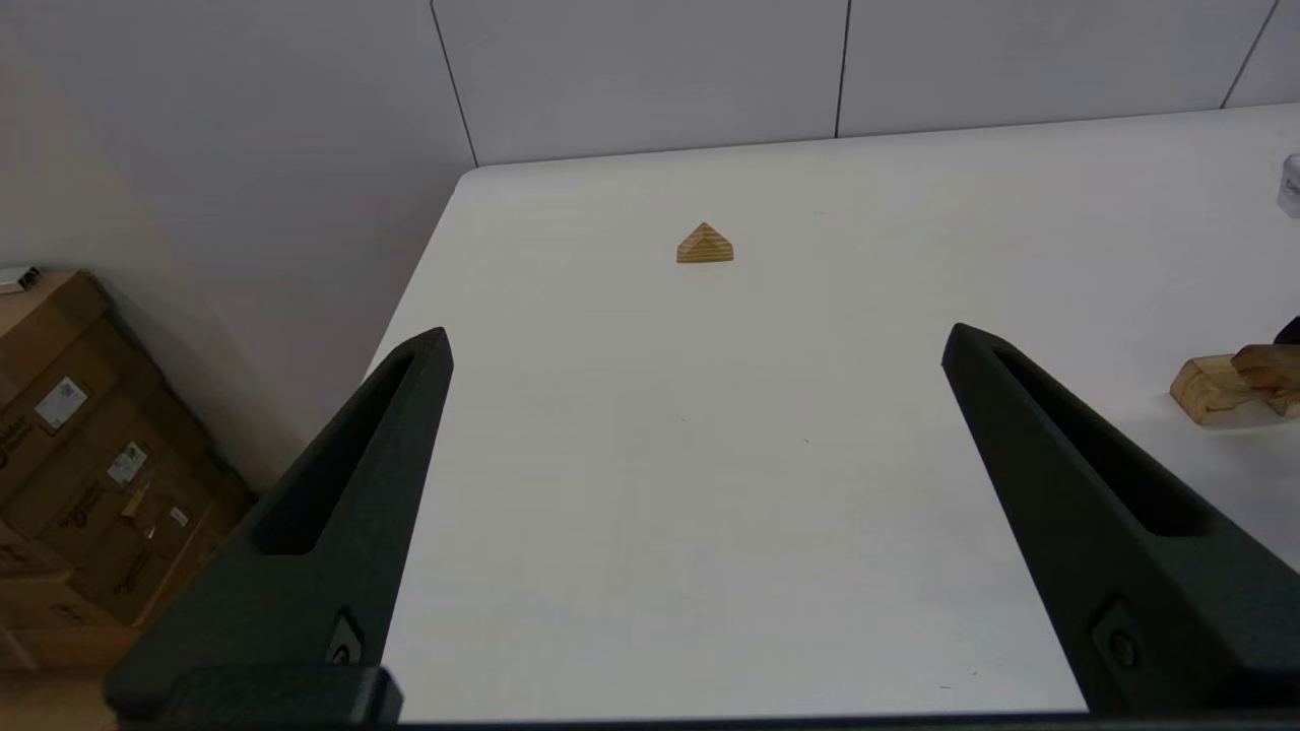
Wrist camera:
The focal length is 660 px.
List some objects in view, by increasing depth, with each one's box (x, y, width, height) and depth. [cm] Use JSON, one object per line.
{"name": "wooden block", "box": [1170, 354, 99, 70], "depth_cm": 38.2}
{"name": "wooden triangle block", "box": [676, 222, 58, 41], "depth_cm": 55.4}
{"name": "brown cardboard box", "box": [0, 272, 107, 134], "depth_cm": 84.2}
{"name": "brown cardboard box", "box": [0, 354, 160, 221], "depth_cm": 87.2}
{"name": "brown cardboard box", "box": [0, 319, 134, 185], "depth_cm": 89.7}
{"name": "brown cardboard box", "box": [0, 572, 118, 58], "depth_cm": 92.6}
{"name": "brown cardboard box", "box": [13, 626, 128, 44], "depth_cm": 102.1}
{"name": "brown cardboard box", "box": [6, 389, 202, 178], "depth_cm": 103.0}

